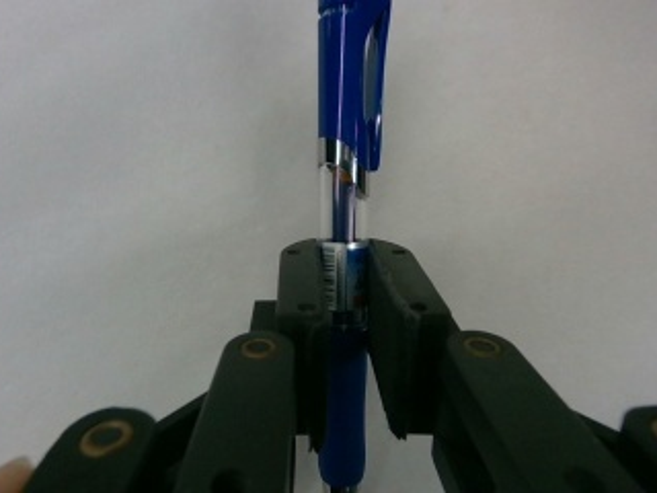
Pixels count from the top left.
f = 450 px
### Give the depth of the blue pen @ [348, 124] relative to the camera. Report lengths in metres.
Estimated at 0.086 m.

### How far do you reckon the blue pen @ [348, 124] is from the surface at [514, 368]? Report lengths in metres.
That's roughly 0.051 m.

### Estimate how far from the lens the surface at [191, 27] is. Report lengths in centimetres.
It's about 13.2 cm away.

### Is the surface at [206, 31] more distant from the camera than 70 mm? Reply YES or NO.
YES

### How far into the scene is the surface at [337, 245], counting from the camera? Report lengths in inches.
3.5 in, roughly.

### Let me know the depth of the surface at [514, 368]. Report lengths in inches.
2.5 in or so.

